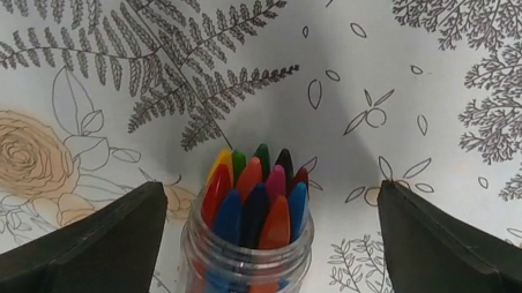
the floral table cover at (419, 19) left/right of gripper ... Right.
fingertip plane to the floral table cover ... 2.3 centimeters.
